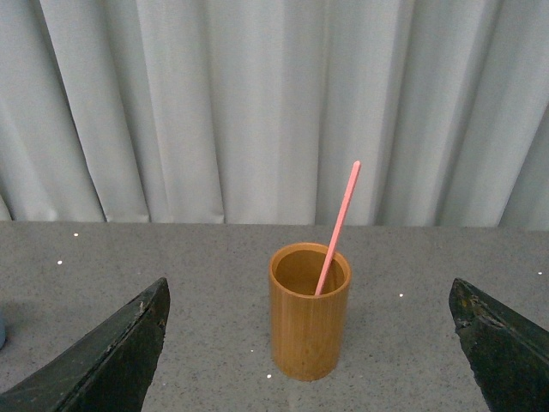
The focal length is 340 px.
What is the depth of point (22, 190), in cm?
63.2
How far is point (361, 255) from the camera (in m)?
0.56
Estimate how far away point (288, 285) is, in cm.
38.8
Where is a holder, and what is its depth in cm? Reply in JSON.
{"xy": [310, 321], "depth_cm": 32.3}
